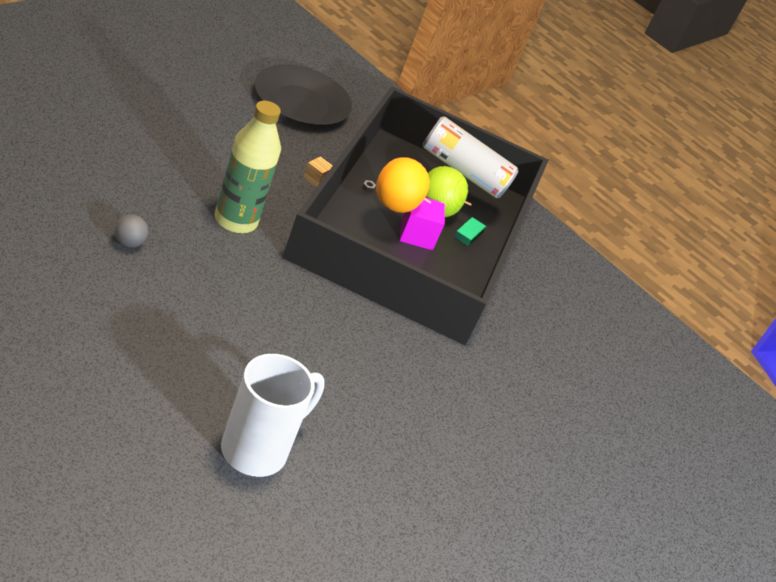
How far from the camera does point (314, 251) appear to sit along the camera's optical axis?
4.726ft

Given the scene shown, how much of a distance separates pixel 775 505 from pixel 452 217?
1.914ft

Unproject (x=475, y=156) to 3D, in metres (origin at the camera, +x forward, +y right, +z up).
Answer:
(1.594, 0.123, 0.188)

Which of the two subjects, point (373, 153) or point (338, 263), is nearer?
point (338, 263)

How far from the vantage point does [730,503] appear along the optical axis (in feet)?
4.558

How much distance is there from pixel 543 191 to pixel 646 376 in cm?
173.1

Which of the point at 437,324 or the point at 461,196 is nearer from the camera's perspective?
the point at 437,324

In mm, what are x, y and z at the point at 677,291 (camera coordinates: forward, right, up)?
(3050, 776, -1)

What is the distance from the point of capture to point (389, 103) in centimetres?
171.6

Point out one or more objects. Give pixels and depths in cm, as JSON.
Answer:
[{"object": "cube", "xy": [423, 224], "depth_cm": 153.9}]

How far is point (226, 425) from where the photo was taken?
120.2cm

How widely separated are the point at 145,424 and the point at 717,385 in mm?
785

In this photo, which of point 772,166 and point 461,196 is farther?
point 772,166

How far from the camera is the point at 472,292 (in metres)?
1.528

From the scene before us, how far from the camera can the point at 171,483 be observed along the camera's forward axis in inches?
45.57

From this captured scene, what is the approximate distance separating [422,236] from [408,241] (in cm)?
2.1

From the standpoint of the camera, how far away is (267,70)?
1.740 meters

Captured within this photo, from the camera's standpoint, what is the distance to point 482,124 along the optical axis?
3.365 meters
